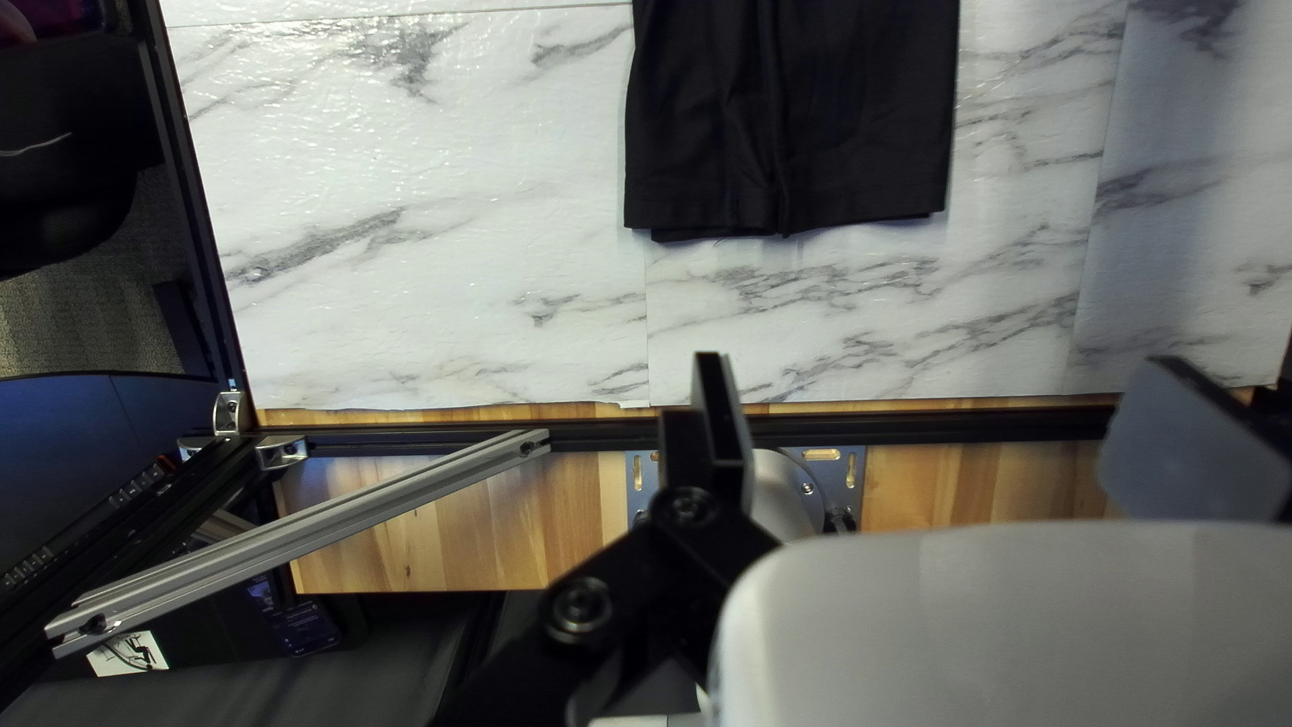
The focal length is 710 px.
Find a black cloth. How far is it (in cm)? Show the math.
Position in the image: (787, 124)
Endpoints: (626, 120), (952, 120)
Size in the image = 952 − 626 = 326 px
Real size ≈ 21.0 cm
Depth = focal length × real size / size in the image = 710 × 21.0 / 326 = 45.7 cm
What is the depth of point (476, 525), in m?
0.589
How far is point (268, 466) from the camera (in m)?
0.533
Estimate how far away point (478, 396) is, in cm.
54.3
